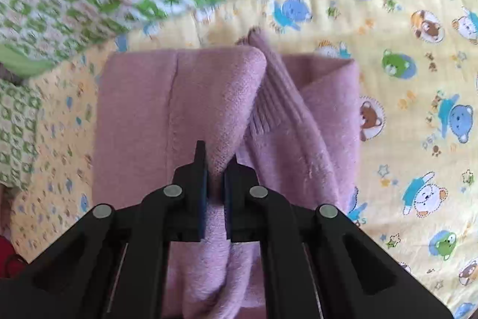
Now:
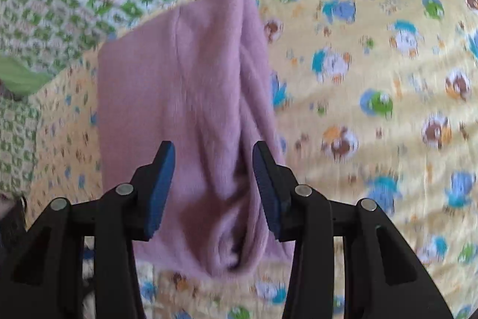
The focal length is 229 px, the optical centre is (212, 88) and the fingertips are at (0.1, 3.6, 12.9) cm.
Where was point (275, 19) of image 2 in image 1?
[374, 101]
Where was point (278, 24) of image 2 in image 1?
[379, 113]
